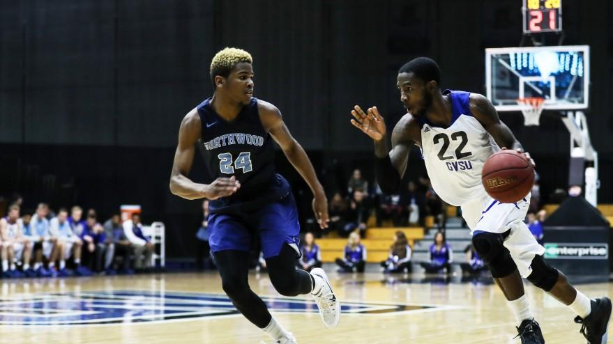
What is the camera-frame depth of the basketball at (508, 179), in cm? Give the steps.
Opposite edges: (481, 176), (535, 176)
Physical span parallel to the image plane ≈ 29.3 cm
Apparent span = 535 - 481 = 54 px
Focal length ≈ 930 px
Distance from the camera = focal length × physical span / apparent span = 930 × 29.3 / 54 = 504.6 cm
